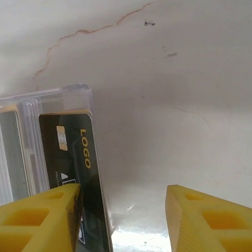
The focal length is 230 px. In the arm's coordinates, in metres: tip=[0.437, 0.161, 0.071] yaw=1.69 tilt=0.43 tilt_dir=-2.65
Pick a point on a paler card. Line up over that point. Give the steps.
Paler card: pixel (10, 148)
Spot straight below the gripper: (137, 159)
Gap right in the image: about -0.089 m
Gap up in the image: about 0.005 m
Image right, in the arm's axes = (cos(yaw), sin(yaw)) = (cos(1.69), sin(1.69)) = (-0.119, 0.993)
Image up, in the arm's axes = (-sin(yaw), cos(yaw)) = (-0.993, -0.119)
Move = gap right * image right + gap up * image up = -0.089 * (-0.119, 0.993) + 0.005 * (-0.993, -0.119) = (0.006, -0.089) m
New position = tip + move = (0.437, 0.161) + (0.006, -0.089) = (0.443, 0.072) m
Length of the move = sqrt(0.006^2 + (-0.089)^2) = 0.089 m
Lined up before moving (within 0.02 m)? 0.089 >= 0.02, so no
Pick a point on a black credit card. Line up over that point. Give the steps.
Black credit card: pixel (71, 148)
Spot straight below the gripper: (137, 159)
Gap right in the image: about -0.026 m
Gap up in the image: about 0.017 m
Image right, in the arm's axes = (cos(yaw), sin(yaw)) = (cos(1.69), sin(1.69)) = (-0.119, 0.993)
Image up, in the arm's axes = (-sin(yaw), cos(yaw)) = (-0.993, -0.119)
Move = gap right * image right + gap up * image up = -0.026 * (-0.119, 0.993) + 0.017 * (-0.993, -0.119) = (-0.014, -0.028) m
New position = tip + move = (0.437, 0.161) + (-0.014, -0.028) = (0.423, 0.133) m
Length of the move = sqrt((-0.014)^2 + (-0.028)^2) = 0.031 m
Lined up before moving (within 0.02 m)? 0.031 >= 0.02, so no
